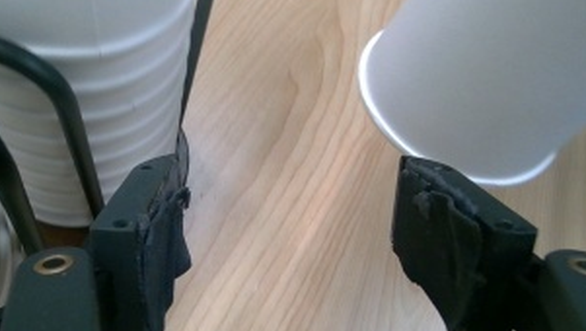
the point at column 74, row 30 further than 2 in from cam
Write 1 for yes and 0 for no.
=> 1
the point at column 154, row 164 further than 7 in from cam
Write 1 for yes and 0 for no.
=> 0
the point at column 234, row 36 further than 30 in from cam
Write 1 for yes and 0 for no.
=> 0
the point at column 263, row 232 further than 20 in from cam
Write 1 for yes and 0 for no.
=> 0
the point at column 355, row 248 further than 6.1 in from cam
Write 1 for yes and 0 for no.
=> 1
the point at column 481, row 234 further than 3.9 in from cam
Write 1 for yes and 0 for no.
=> 0
